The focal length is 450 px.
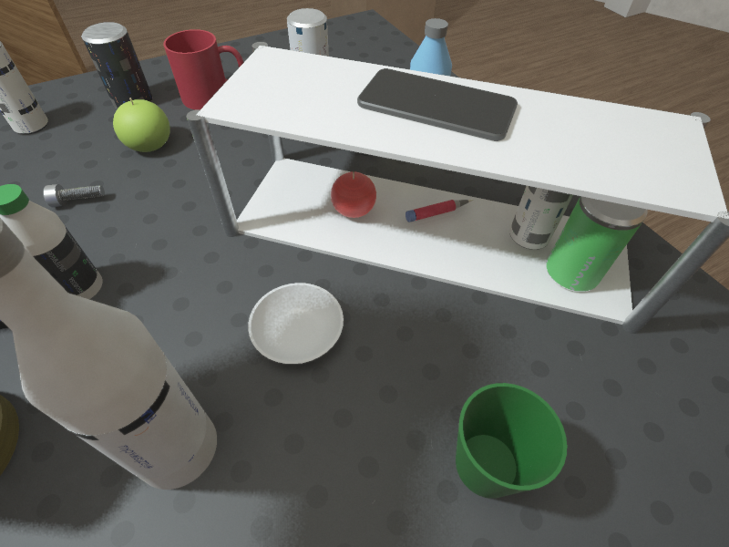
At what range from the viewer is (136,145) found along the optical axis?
67.8 centimetres

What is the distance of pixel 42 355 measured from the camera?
24.7cm

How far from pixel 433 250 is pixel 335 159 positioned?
0.235m

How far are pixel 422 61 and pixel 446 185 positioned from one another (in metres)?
0.174

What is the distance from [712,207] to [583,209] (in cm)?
10.8

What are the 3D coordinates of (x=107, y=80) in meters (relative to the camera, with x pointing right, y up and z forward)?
(-0.417, 0.312, 0.734)

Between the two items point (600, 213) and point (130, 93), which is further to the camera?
point (130, 93)

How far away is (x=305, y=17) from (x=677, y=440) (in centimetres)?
76.9

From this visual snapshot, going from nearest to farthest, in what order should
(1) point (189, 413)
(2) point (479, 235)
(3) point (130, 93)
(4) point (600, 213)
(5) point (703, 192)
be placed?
(1) point (189, 413)
(5) point (703, 192)
(4) point (600, 213)
(2) point (479, 235)
(3) point (130, 93)

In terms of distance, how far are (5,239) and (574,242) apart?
495 millimetres

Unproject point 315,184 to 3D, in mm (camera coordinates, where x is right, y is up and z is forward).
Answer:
(-71, 130, 664)

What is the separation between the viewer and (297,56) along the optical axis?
1.806 feet

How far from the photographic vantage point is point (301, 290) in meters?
0.529

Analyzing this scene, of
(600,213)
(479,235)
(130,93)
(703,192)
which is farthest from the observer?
(130,93)

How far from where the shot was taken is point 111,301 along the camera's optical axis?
1.774ft

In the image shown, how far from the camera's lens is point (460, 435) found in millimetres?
360

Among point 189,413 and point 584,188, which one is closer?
point 189,413

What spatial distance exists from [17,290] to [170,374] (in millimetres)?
136

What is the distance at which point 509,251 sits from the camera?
0.590 m

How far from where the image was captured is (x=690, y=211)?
1.297 ft

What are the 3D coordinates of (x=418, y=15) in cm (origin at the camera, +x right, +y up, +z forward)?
(28.6, 135.9, 239.2)

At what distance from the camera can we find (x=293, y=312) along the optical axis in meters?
0.530

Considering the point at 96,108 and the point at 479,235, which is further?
the point at 96,108
